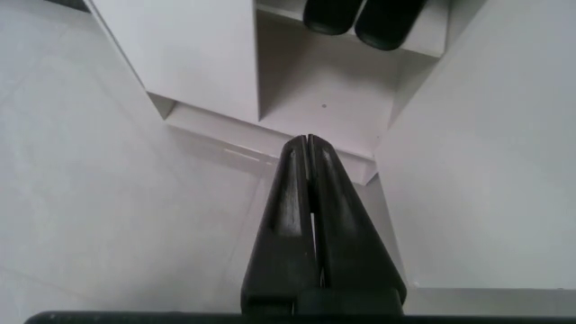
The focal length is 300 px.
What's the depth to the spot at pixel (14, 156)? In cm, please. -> About 88.1 cm from the camera.
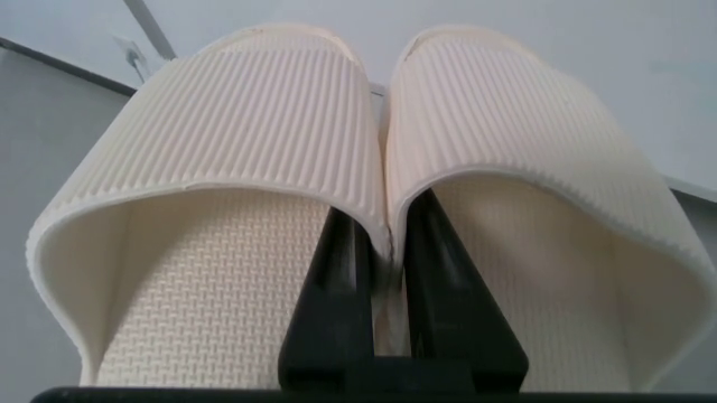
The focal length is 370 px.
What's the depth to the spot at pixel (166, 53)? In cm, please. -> About 85.0 cm from the camera.
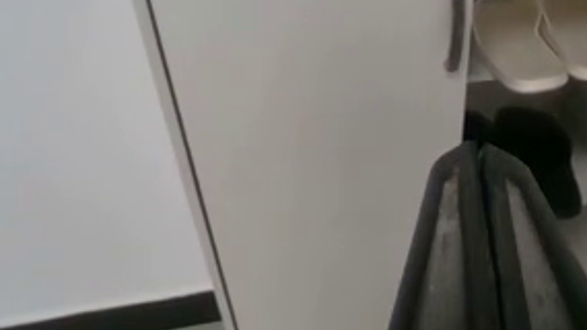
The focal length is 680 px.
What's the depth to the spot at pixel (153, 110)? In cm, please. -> About 96.4 cm from the camera.
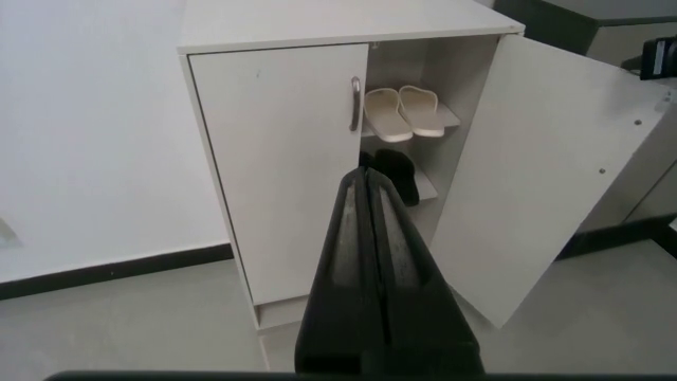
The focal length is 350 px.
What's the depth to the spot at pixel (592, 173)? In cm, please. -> About 59.7 cm from the camera.
